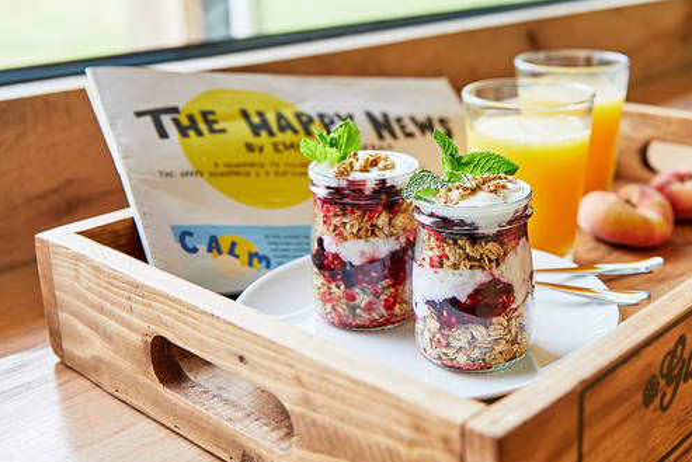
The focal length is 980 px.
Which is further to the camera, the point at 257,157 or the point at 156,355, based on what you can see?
the point at 257,157

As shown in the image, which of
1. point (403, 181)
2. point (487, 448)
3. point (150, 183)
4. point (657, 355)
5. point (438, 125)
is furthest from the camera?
point (438, 125)

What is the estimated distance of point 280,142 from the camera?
855 millimetres

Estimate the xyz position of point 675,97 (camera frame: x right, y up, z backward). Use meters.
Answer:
(0.53, 0.21, -1.51)

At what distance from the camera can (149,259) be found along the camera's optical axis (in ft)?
2.51

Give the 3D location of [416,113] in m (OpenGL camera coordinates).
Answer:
(0.07, 0.11, -0.93)

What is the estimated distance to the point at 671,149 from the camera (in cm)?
124

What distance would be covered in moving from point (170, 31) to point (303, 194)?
3.07ft

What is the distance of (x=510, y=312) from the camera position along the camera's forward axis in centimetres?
60

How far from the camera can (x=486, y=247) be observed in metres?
0.58

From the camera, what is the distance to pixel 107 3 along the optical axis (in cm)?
223

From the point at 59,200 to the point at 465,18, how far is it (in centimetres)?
69

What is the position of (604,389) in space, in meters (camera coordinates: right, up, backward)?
(0.13, -0.08, -0.48)

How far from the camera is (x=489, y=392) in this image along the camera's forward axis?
58 cm

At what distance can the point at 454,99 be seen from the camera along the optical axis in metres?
0.97

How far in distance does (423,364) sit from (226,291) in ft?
0.75

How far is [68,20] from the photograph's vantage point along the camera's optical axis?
7.84ft

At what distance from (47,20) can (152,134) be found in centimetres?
171

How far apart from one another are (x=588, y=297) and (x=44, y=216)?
1.74 feet

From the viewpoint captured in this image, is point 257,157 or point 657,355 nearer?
point 657,355

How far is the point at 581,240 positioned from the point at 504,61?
0.53m

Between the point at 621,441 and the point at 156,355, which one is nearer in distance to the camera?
the point at 621,441

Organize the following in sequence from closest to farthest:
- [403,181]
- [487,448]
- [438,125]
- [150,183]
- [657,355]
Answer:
[487,448]
[657,355]
[403,181]
[150,183]
[438,125]
